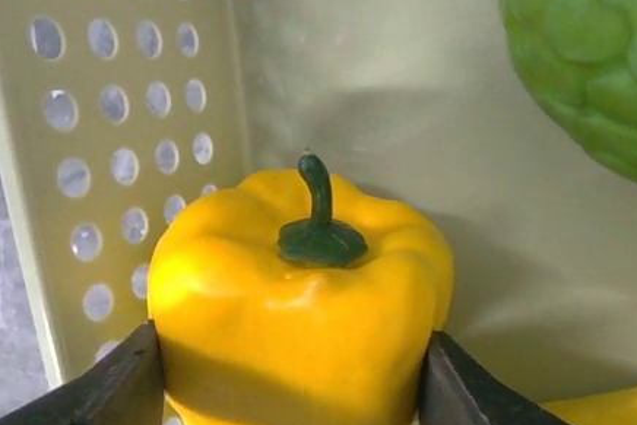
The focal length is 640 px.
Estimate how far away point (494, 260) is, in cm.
17.8
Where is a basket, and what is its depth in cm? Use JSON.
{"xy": [197, 44], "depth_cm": 17.3}
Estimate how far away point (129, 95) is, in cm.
15.3
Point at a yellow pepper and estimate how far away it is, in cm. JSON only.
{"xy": [300, 281], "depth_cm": 12.8}
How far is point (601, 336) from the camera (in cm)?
17.2
